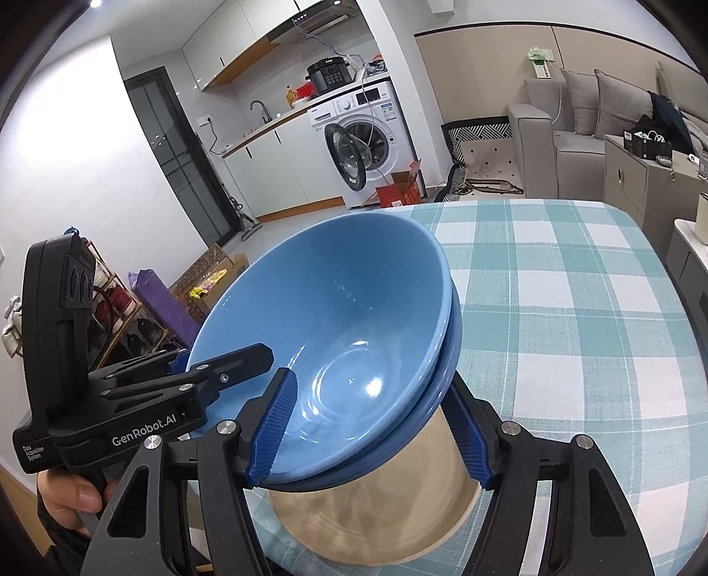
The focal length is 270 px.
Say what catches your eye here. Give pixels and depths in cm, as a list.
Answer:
- checked tablecloth (576, 310): 26.6 cm
- beige plate (389, 518): 17.5 cm

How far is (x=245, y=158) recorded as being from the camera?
2.072 metres

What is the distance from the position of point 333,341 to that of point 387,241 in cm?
8.6

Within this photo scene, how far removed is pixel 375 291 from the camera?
0.187m

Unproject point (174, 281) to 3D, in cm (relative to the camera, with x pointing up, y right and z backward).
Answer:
(16.4, -123.3, -141.0)

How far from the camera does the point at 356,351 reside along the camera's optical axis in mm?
193

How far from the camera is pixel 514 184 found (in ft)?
4.847

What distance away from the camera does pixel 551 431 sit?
7.44 inches

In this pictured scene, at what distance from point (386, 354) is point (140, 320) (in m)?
1.606

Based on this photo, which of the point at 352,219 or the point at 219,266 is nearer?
the point at 352,219

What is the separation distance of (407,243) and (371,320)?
0.064 m

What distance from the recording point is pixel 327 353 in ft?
0.662

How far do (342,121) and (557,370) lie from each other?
5.861ft

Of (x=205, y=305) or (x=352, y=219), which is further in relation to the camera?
(x=205, y=305)

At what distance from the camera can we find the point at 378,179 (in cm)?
169.1

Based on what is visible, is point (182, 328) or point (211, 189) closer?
point (182, 328)

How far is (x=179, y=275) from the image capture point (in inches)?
56.69

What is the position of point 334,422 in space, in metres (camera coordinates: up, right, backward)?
(-0.074, -0.021, -0.163)
